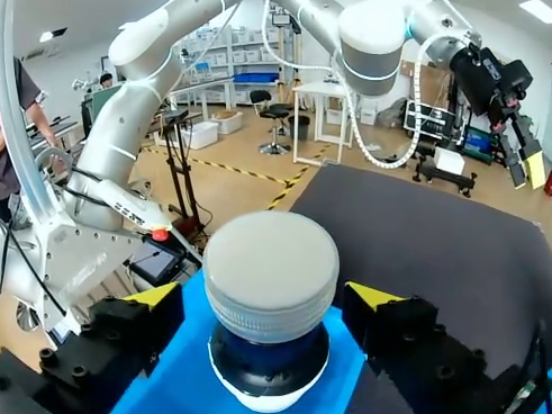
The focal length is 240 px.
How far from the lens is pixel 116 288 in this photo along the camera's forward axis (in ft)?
1.299

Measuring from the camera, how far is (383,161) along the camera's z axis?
2344mm

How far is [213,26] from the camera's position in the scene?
353.2 centimetres

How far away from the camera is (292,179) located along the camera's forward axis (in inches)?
78.66

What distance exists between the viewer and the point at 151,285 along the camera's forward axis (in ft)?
2.442

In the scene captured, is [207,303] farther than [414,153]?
No

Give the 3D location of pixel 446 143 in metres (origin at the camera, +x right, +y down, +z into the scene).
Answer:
(1.716, -0.630, 1.875)

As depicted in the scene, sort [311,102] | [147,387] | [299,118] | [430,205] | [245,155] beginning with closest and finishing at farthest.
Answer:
[147,387]
[430,205]
[245,155]
[299,118]
[311,102]

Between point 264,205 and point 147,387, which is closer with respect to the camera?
point 147,387

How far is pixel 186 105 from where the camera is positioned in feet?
15.155

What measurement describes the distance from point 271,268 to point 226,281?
0.58 inches

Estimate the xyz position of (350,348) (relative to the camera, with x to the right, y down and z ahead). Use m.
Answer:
(0.068, 0.129, 0.182)

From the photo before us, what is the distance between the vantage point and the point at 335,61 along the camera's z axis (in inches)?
14.60

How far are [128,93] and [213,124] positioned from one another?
96.33 inches

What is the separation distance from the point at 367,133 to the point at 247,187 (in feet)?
6.840

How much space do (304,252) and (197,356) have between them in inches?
8.07

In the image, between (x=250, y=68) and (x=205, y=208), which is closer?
(x=205, y=208)

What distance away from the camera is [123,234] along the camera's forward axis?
1.255ft

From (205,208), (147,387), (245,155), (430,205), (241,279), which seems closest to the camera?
(241,279)

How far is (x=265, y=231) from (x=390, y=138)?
3.414m

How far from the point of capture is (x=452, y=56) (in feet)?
0.651

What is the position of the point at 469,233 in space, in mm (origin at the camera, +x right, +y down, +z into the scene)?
(375, 53, 347)

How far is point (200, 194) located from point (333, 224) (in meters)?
1.626
